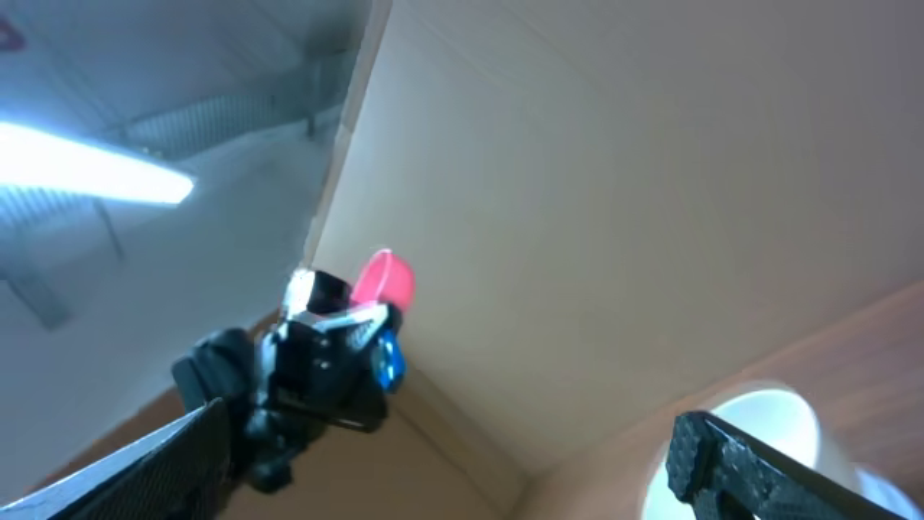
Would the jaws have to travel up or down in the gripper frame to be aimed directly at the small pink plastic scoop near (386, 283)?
You'd move down.

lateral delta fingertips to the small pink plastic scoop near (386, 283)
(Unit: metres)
0.062 metres to the left, roughly.

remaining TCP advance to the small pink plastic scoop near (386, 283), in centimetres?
It's 28.0 centimetres.

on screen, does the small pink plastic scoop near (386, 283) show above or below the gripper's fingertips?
In the image, the small pink plastic scoop near (386, 283) is above the gripper's fingertips.

